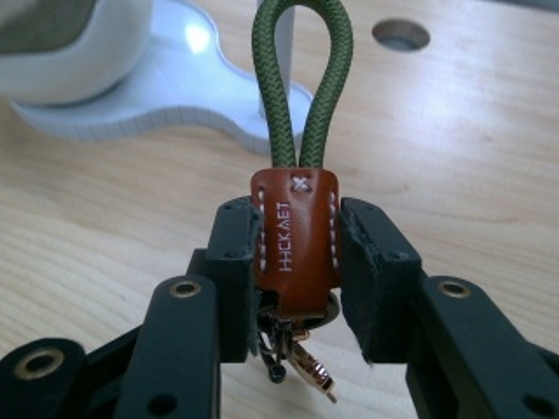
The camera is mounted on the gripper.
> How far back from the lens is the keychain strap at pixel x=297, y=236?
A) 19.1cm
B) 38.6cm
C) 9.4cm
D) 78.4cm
C
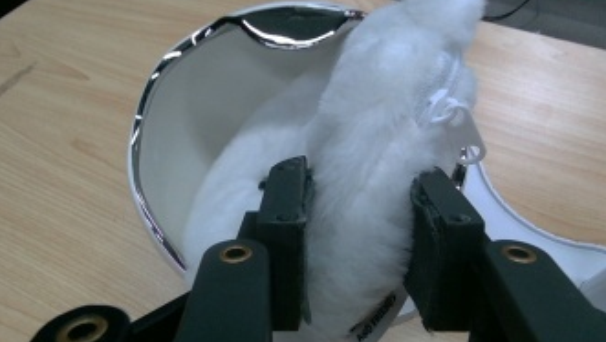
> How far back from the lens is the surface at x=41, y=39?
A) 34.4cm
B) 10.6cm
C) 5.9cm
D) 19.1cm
A
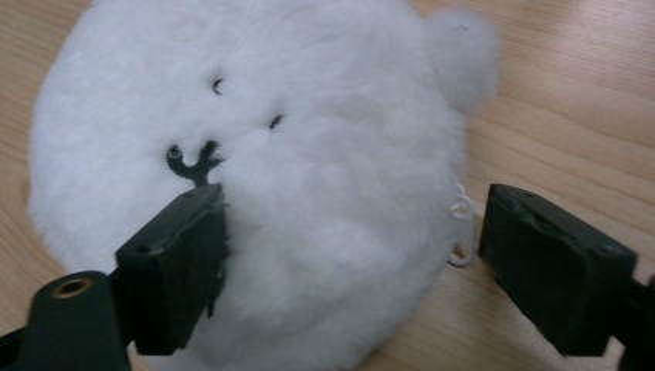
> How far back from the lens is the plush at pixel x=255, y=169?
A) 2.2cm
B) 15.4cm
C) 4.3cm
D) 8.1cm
D
